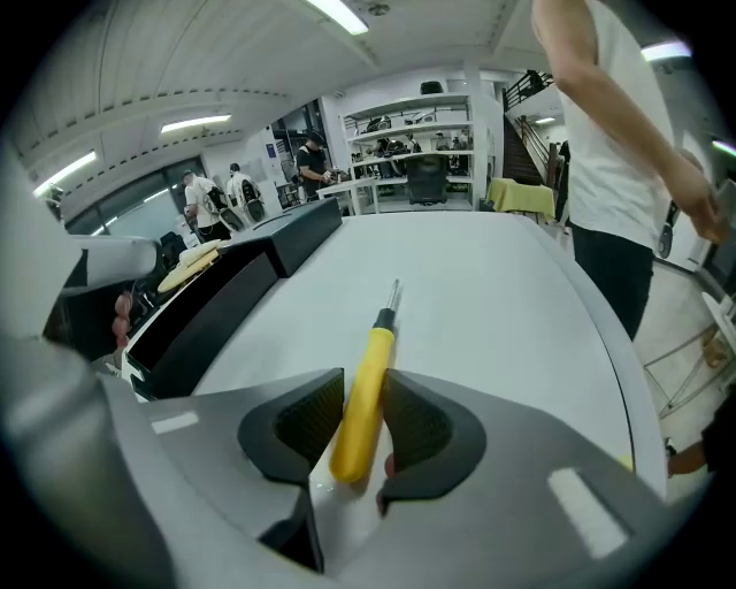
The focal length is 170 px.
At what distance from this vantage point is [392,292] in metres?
0.173

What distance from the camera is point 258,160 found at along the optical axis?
3670 mm

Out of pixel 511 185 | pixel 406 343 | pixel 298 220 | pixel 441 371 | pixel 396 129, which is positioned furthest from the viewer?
pixel 396 129

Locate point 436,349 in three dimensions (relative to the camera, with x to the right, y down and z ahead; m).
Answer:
(0.054, 0.047, 0.122)

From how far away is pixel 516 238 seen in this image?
22.1cm

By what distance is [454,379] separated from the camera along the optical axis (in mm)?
102

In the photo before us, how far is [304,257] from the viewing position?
0.909 ft

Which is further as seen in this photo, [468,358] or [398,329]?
[398,329]

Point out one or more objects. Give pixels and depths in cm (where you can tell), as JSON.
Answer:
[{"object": "drawer", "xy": [219, 305], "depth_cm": 15.4}, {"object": "screwdriver", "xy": [366, 391]}]

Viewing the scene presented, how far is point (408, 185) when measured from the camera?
1.945m

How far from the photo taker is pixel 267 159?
3899 mm

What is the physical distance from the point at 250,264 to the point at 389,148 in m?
3.071

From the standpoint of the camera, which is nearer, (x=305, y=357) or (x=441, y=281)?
(x=305, y=357)

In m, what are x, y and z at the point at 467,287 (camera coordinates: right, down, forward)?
(0.106, 0.000, 0.166)

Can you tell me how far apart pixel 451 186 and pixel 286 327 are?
3.566m

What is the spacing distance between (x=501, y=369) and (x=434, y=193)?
230.0 centimetres

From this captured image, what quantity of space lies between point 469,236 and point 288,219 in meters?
0.305

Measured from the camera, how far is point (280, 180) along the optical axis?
172.54 inches
